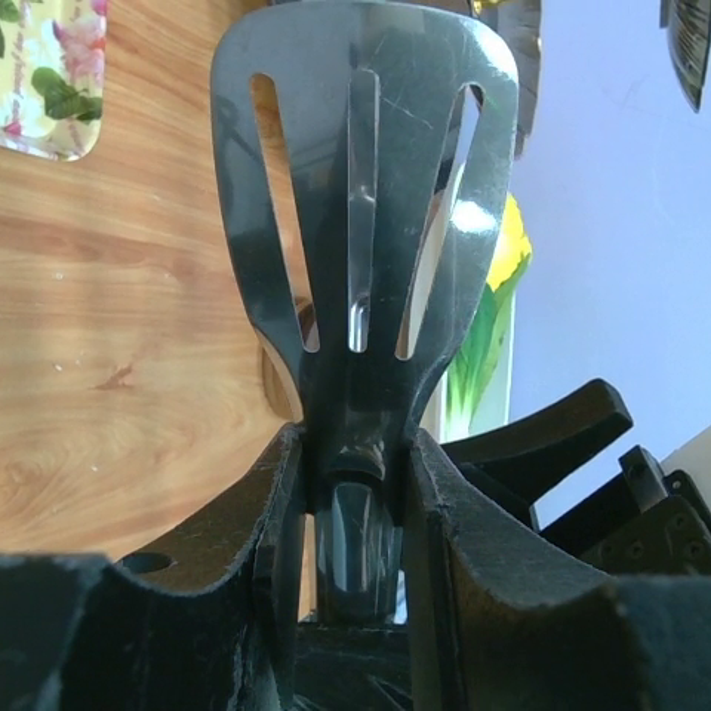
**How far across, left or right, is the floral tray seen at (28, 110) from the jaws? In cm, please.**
13 cm to the left.

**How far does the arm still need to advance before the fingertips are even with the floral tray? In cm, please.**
About 16 cm.

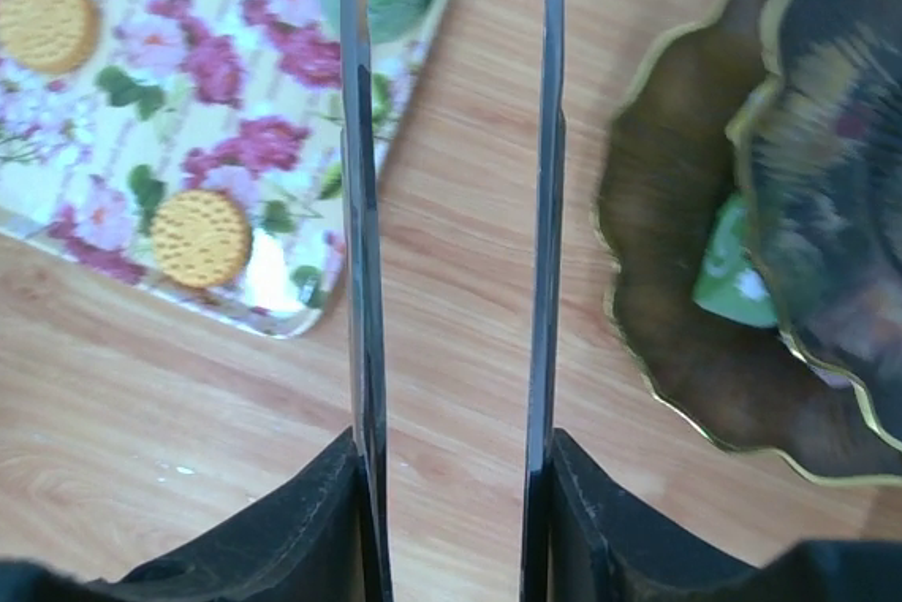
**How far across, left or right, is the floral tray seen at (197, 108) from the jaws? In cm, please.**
12 cm to the left.

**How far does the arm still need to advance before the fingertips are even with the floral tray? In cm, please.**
About 23 cm.

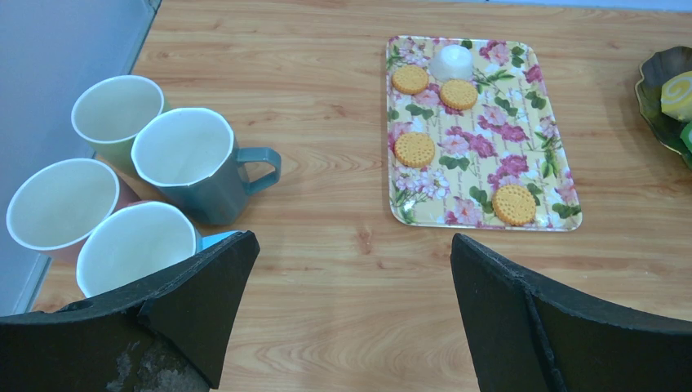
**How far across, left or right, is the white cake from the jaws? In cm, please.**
13 cm to the right.

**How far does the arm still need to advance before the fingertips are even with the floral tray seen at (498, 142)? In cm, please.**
About 25 cm.

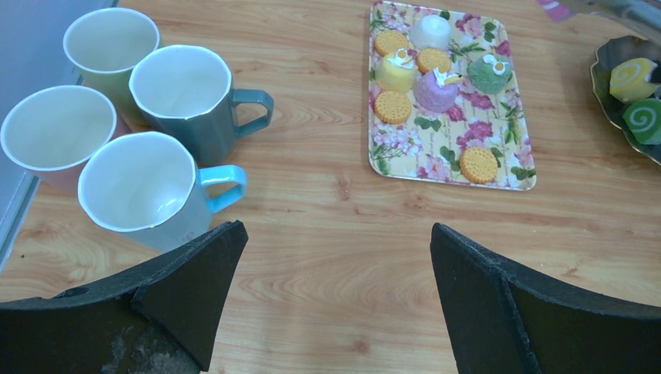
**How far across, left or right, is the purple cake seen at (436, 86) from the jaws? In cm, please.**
13 cm to the right.

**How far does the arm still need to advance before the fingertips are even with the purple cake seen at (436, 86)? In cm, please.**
About 29 cm.

